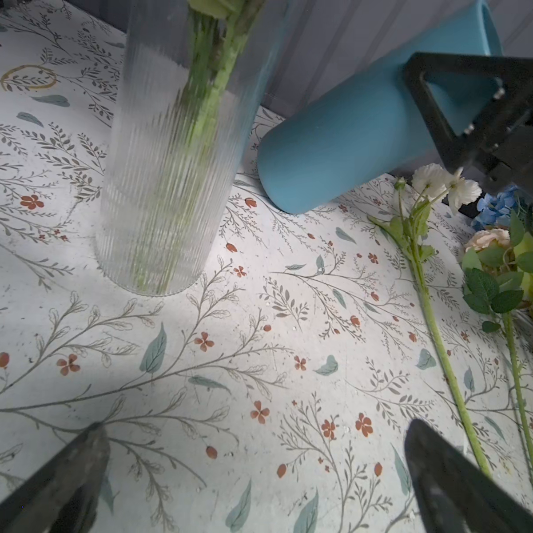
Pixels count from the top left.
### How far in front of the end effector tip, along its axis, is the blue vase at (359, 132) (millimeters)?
228

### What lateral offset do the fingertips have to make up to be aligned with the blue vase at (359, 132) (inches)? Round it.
4 to the right

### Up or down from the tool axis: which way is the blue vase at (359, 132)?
up

